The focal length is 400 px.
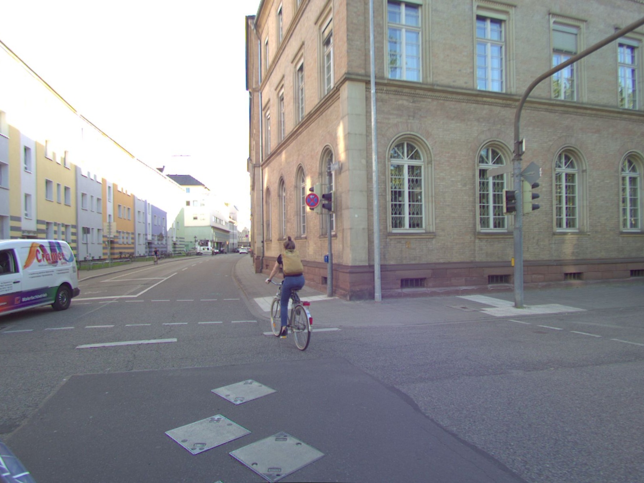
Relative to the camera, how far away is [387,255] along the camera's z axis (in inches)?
444

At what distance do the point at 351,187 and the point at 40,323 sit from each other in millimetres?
7769

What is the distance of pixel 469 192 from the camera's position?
12197 millimetres

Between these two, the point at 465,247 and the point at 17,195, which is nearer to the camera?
the point at 465,247

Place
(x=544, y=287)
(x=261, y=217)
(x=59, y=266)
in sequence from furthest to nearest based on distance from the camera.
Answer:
(x=261, y=217) > (x=544, y=287) > (x=59, y=266)

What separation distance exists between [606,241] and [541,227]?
287 cm

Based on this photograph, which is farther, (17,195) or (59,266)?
(17,195)

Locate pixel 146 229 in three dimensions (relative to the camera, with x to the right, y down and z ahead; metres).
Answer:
(-23.20, -1.54, 52.34)

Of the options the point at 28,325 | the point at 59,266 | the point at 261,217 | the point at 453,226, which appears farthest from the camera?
the point at 261,217

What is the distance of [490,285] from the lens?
1222cm

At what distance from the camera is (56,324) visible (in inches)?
308

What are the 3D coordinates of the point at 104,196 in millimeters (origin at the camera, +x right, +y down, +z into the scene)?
(-20809, -4208, 37558)

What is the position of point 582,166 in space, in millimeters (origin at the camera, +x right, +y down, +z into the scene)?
(8760, -2475, 13855)

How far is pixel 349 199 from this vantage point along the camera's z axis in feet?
35.9

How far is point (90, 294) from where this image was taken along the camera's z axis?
1428 cm

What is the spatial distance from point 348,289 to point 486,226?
17.6 ft

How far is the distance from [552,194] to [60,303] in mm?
14796

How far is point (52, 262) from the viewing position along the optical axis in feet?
31.8

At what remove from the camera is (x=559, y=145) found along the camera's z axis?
13384 mm

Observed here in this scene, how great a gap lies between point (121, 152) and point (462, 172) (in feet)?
136

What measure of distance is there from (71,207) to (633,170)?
34.3 meters

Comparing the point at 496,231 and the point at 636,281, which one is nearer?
the point at 496,231

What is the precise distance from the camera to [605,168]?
46.2 ft
